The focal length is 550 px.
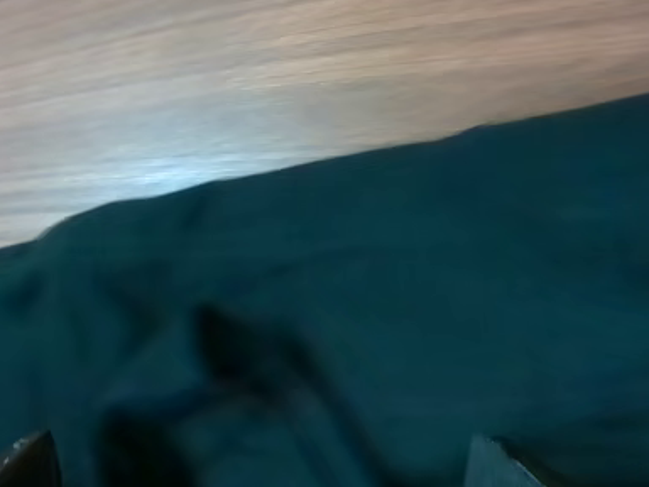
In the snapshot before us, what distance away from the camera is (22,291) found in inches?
10.47

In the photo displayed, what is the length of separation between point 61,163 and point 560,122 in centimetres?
23.5

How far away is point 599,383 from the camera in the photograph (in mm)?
170

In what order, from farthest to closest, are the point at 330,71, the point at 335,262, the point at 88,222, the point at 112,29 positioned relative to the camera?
1. the point at 112,29
2. the point at 88,222
3. the point at 330,71
4. the point at 335,262

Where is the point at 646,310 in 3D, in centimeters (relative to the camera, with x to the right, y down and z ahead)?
(9.4, 2.0, 16.8)

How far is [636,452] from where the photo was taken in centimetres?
16.4

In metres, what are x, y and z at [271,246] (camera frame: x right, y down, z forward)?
(-0.022, 0.001, 0.218)

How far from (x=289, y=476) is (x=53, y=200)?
0.611ft

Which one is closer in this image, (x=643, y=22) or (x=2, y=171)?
(x=643, y=22)

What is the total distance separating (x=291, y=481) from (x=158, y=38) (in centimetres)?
21.4

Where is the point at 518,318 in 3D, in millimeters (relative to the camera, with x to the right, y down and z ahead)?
(61, 24, 180)

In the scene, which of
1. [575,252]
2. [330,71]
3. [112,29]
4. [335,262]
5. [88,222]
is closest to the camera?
[575,252]

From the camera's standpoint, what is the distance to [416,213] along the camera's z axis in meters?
0.196

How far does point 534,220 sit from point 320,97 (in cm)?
9.8

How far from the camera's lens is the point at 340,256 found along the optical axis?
20.6cm

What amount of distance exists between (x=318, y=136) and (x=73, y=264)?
134 millimetres

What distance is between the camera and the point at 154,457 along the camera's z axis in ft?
0.730

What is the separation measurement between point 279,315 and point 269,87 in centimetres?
9.9

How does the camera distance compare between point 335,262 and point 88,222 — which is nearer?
point 335,262

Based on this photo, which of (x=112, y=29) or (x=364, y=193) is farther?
(x=112, y=29)

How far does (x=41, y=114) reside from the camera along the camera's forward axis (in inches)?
11.54

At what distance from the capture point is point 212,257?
22.7cm

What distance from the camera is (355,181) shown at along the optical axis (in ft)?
0.686
